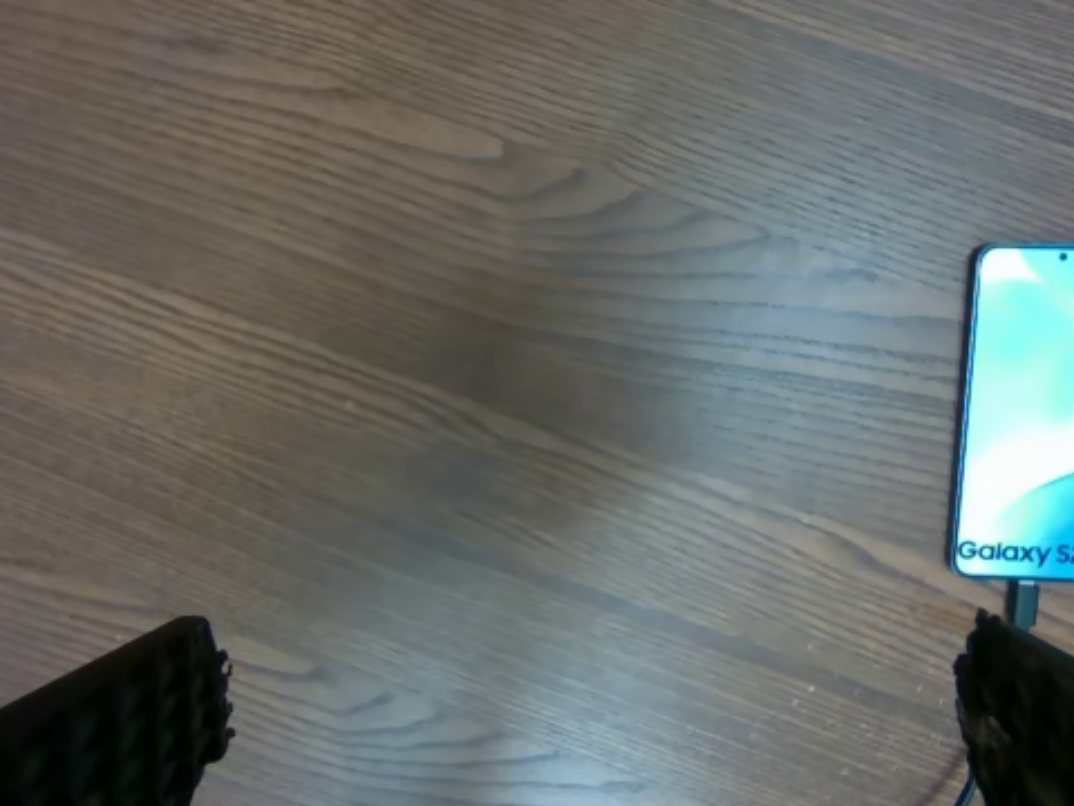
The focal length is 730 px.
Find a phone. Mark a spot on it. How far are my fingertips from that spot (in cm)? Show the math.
Where the fingertips would meet: at (564, 662), depth ≈ 9.5 cm
Phone: at (1059, 292), depth ≈ 32.8 cm
Forward = object depth - fingertip depth = 32.8 - 9.5 = 23.3 cm
Right of the fingertips ≈ 22.3 cm
Down from the fingertips ≈ -8.5 cm
Distance = √(forward² + right² + down²) = √(23.3² + 22.3² + (-8.5)²) = 33.4 cm
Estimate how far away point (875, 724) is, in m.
0.366
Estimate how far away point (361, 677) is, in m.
0.381
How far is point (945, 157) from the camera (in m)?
0.333
